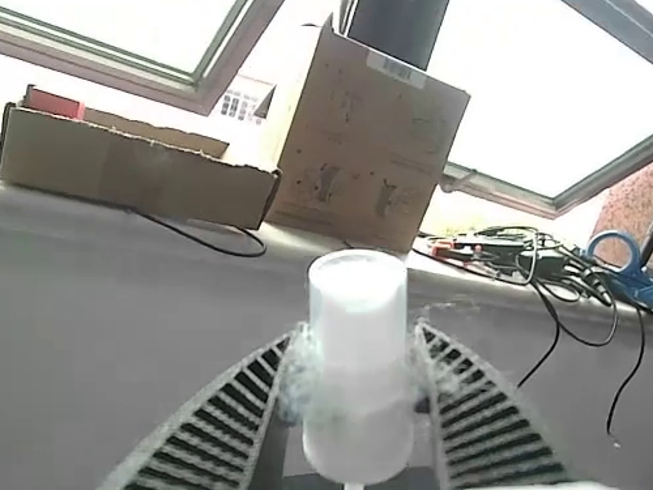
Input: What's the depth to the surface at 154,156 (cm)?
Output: 42.5
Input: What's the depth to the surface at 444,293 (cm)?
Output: 62.0
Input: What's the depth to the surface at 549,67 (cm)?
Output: 99.9
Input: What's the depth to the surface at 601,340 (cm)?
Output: 80.5
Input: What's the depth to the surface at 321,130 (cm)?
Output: 52.1
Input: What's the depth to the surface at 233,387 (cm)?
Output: 11.1
